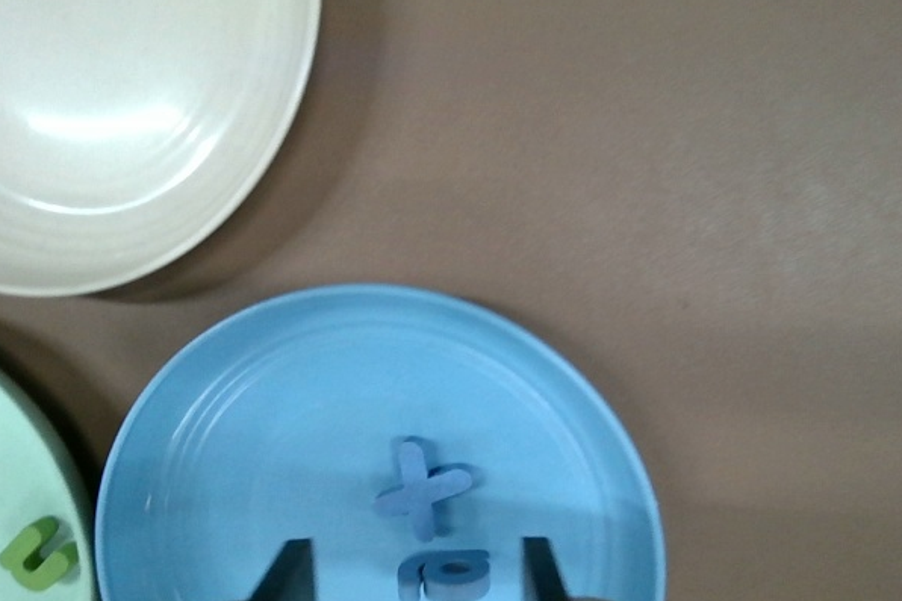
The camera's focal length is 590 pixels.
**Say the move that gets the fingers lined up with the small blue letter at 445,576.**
Right by 0.8 centimetres, then down by 2.6 centimetres.

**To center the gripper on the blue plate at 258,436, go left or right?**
Left.

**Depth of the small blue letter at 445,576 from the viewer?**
20.7 centimetres.

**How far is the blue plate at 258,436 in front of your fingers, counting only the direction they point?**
5.6 centimetres.

